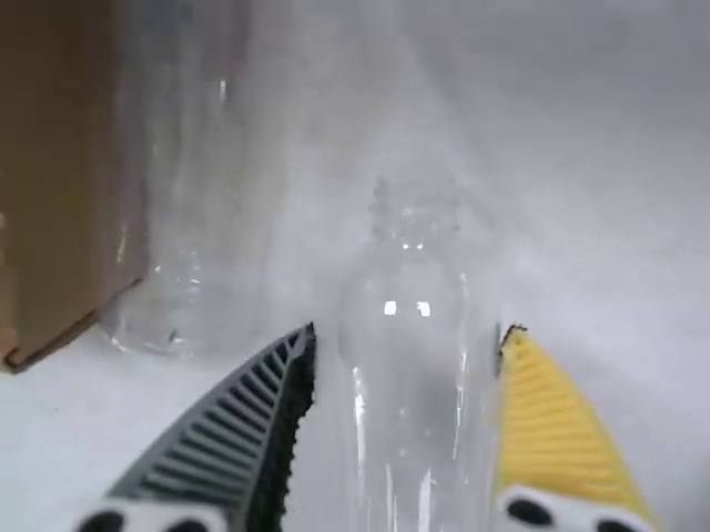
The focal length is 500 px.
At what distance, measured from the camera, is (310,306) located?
0.165 m

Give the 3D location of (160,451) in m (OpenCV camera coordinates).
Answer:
(-0.034, 0.032, 0.087)

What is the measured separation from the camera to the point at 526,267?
0.144 meters

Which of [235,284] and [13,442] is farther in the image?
[13,442]

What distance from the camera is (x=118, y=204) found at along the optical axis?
0.535 feet

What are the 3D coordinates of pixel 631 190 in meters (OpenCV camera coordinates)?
(0.071, -0.020, 0.131)

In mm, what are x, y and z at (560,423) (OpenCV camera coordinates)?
(38, 29, 94)

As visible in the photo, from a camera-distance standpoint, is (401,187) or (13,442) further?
(13,442)

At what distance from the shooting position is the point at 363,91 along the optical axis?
0.135 m

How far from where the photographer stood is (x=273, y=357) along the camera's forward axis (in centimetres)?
11.7

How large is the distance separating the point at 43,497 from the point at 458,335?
232 mm

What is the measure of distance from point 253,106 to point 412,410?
0.106 metres

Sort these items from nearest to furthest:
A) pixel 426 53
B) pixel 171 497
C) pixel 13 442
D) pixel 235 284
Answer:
pixel 171 497, pixel 426 53, pixel 235 284, pixel 13 442

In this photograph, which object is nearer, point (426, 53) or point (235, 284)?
point (426, 53)

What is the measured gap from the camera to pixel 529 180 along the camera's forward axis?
13.5 cm

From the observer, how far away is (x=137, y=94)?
14.8 centimetres

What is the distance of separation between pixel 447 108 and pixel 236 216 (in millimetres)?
72

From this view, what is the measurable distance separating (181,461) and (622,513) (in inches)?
2.75

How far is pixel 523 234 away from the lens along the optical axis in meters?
0.140

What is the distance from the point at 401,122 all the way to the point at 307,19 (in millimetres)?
36

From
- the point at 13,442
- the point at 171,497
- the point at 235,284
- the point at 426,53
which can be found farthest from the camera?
the point at 13,442

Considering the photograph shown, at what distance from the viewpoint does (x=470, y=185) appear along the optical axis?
0.454 feet
